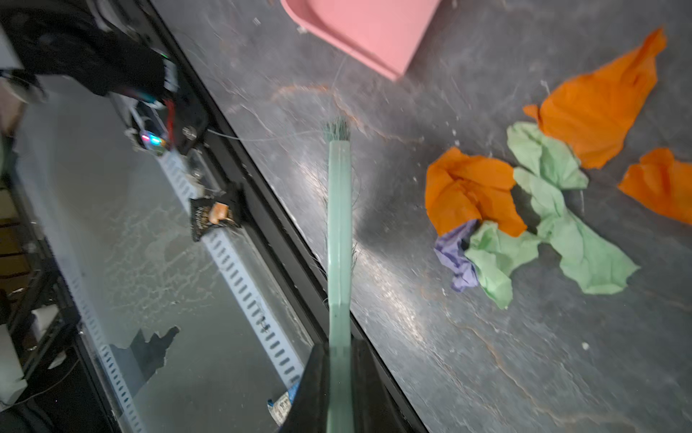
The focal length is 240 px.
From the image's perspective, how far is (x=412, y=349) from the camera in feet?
0.791

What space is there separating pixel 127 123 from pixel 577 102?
0.547 m

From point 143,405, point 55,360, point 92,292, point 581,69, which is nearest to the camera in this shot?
point 581,69

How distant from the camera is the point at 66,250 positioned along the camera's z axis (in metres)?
0.488

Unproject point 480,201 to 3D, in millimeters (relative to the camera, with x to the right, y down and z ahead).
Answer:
(119, -11, 202)

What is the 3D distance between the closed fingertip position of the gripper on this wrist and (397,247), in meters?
0.159

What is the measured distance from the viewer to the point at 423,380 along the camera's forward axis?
0.786 feet

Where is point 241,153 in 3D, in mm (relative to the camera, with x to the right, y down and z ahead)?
(-120, -73, 303)

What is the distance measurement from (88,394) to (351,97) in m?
0.738

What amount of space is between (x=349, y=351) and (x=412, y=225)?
16.9 cm

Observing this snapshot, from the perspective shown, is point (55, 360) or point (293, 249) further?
point (55, 360)

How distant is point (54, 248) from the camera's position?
506 mm

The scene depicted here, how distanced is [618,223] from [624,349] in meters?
0.089

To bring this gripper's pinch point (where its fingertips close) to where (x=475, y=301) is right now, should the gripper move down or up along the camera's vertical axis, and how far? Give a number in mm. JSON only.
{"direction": "down", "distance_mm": 22}

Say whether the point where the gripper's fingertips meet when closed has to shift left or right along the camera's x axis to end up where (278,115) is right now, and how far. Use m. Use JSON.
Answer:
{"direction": "left", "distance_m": 0.067}

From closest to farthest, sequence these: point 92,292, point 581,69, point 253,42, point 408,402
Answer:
point 581,69
point 408,402
point 253,42
point 92,292

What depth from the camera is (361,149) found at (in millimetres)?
246

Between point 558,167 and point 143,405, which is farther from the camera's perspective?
point 143,405

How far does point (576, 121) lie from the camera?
0.173 metres

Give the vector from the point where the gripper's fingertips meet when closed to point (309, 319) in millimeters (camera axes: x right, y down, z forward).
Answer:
(-33, 63, 188)

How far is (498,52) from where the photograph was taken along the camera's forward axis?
19.7 centimetres

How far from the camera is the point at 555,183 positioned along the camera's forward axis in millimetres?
190

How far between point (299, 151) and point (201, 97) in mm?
161

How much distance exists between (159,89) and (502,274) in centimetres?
42.9

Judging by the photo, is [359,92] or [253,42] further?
[253,42]

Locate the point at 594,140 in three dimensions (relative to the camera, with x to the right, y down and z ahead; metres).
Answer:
(0.181, -0.050, 0.171)

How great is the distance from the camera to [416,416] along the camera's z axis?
245 millimetres
